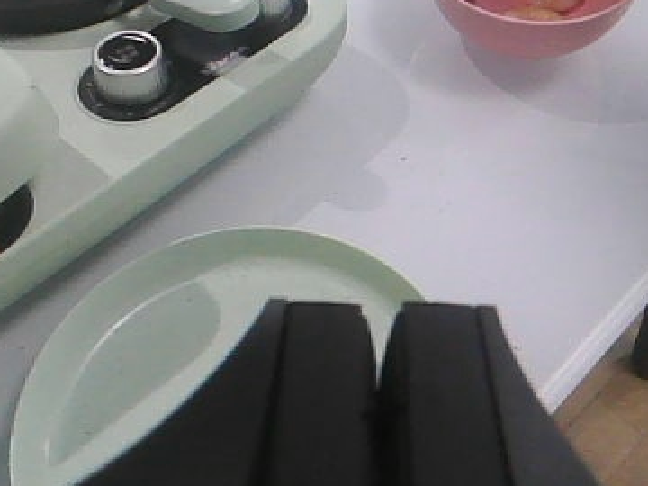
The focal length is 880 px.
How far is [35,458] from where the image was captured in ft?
1.201

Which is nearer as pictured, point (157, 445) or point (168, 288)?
point (157, 445)

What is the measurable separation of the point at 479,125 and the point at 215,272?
178 mm

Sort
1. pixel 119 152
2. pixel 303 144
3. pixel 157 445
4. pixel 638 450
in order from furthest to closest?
pixel 638 450 > pixel 303 144 > pixel 119 152 > pixel 157 445

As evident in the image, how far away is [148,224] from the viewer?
17.83 inches

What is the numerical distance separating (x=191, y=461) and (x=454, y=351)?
3.5 centimetres

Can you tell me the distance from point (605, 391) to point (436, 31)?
908 mm

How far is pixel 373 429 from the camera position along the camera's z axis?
91 millimetres

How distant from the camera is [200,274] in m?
0.425

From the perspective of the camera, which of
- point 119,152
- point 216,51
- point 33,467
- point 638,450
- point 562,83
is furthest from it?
point 638,450

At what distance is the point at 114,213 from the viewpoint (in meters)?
0.409

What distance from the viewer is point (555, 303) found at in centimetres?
42.7

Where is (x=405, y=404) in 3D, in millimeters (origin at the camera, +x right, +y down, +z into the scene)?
(9, 17, 93)

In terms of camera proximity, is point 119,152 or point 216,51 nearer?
point 119,152

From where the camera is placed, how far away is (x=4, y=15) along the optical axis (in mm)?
439

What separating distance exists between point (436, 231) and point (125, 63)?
0.174 metres

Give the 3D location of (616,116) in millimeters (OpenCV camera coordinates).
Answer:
(172, -74, 506)

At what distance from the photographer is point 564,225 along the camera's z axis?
0.456 metres

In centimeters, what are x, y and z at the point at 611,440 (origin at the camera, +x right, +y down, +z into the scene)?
(41.0, 28.0, 126.9)

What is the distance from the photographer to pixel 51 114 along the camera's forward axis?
359 millimetres

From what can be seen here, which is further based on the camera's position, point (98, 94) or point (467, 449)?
point (98, 94)

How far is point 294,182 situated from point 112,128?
0.104 m

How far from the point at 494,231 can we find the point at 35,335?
22.6 centimetres
